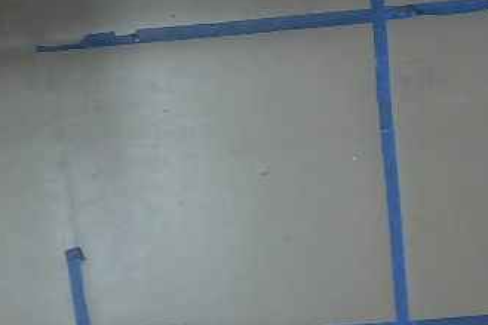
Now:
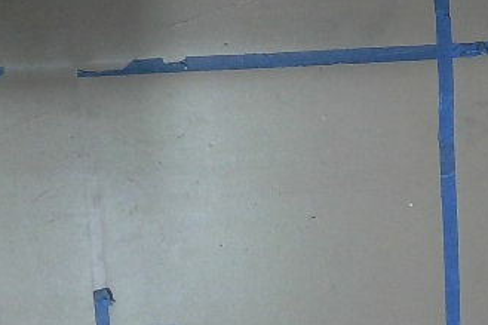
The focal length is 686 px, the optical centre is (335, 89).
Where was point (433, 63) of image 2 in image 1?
[368, 26]
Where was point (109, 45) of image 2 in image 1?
[64, 21]
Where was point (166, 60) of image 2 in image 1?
[119, 33]
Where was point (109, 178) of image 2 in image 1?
[72, 146]
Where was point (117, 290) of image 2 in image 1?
[87, 248]
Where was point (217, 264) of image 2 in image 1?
[178, 221]
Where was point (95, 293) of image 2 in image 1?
[67, 252]
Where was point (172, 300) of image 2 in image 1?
[139, 256]
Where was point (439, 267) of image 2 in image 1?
[383, 214]
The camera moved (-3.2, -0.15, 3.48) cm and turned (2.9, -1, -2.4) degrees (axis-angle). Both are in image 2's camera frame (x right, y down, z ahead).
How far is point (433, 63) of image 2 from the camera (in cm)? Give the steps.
In image 1: (368, 26)
Lens distortion: small
With the camera's turn undone = (368, 26) rotated by (-2.9, 1, 2.4) degrees = (382, 63)
Shift in x = 382 - 433 = -51 px
Pixels from centre = 382 - 335 = 47 px
Depth = (focal length * move right - pixels from centre * move ahead) / shift = (686 * (-3.2) - 47 * 3.48) / (-51) = (-2195.2 - 163.56) / (-51) = -2358.76 / (-51) = 46.3 cm
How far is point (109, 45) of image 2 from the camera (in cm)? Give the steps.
In image 1: (64, 21)
Lens distortion: small
With the camera's turn undone = (64, 21) rotated by (-2.9, 1, 2.4) degrees = (81, 45)
Shift in x = 81 - 109 = -28 px
Pixels from centre = 81 - 335 = -254 px
Depth = (focal length * move right - pixels from centre * move ahead) / shift = (686 * (-3.2) - (-254) * 3.48) / (-28) = (-2195.2 - (-883.92)) / (-28) = -1311.28 / (-28) = 46.8 cm
